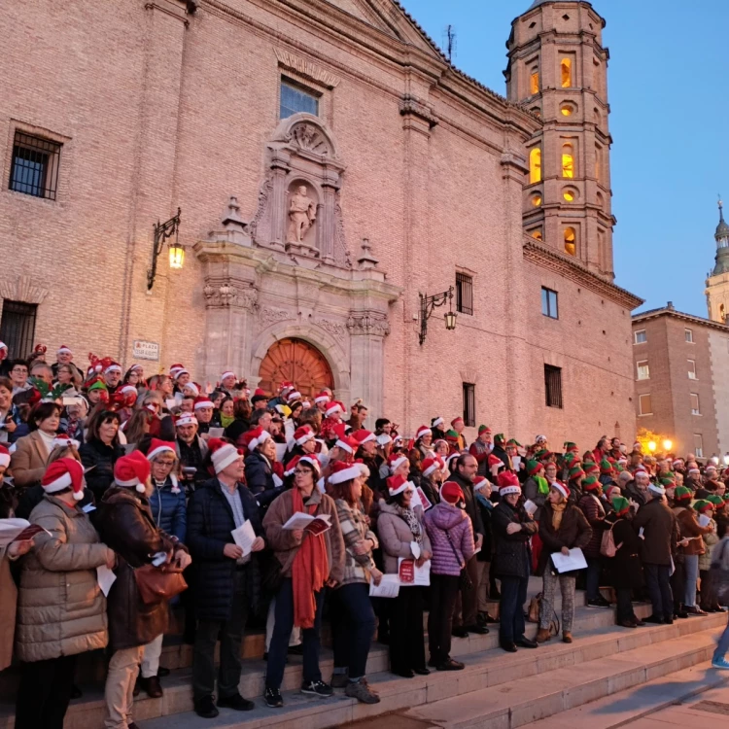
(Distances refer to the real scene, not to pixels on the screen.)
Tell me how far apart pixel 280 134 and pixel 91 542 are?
14.5 meters

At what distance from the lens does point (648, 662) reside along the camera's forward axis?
895cm

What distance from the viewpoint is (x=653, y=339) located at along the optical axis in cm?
4722

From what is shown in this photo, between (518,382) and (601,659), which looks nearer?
(601,659)

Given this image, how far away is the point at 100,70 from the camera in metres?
14.7

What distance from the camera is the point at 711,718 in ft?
23.7

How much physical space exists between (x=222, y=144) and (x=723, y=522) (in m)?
13.0

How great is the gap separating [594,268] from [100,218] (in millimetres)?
26264

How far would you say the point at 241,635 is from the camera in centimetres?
564

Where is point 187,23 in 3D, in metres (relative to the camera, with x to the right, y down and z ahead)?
(-4.01, -7.71, 16.19)

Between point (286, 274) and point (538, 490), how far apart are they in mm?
8837

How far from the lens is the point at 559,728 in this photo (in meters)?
6.62

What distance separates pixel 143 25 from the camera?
15484 mm

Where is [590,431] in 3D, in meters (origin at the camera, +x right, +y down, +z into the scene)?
(8.52, 2.51, 26.97)

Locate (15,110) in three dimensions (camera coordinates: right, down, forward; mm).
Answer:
(-6515, -4739, 13336)

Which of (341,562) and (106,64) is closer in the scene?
(341,562)

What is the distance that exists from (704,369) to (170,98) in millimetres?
41965

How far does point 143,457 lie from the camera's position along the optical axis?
4961 mm

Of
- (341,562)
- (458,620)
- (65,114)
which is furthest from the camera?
(65,114)

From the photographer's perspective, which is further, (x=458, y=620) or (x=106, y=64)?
(x=106, y=64)

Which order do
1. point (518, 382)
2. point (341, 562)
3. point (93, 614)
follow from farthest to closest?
point (518, 382), point (341, 562), point (93, 614)

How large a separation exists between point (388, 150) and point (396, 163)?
43 cm

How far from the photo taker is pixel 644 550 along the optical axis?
1074cm
